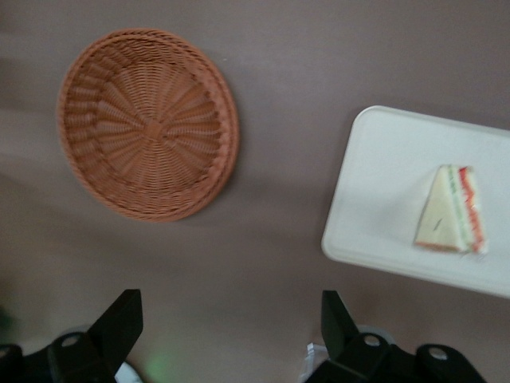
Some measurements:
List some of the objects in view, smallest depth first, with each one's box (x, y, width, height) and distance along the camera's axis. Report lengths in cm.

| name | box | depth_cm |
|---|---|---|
| white tray | [322, 106, 188, 192] | 50.1 |
| brown wicker basket | [58, 29, 181, 192] | 51.5 |

